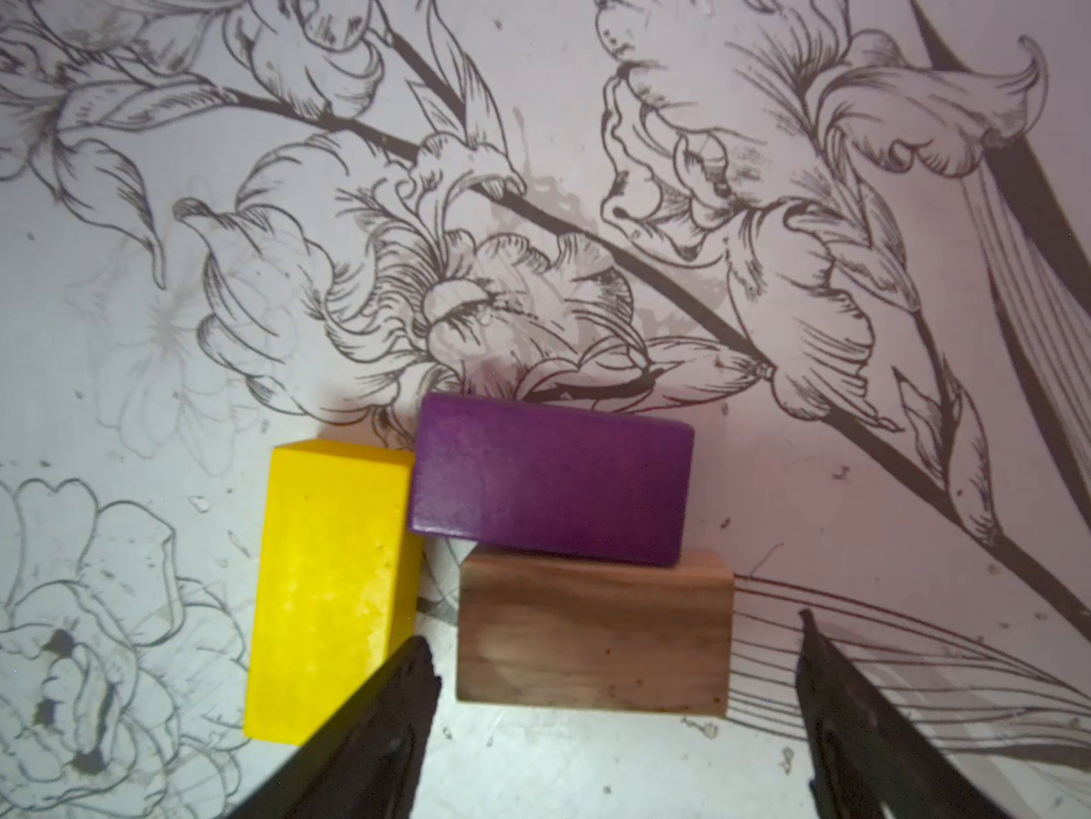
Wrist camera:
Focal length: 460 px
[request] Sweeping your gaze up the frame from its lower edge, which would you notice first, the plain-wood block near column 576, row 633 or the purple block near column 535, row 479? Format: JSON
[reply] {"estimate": "the plain-wood block"}
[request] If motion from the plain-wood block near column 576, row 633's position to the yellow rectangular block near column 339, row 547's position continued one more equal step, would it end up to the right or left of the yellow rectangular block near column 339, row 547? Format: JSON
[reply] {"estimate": "left"}
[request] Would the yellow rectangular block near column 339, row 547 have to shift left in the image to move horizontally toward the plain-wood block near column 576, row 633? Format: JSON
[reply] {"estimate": "no"}
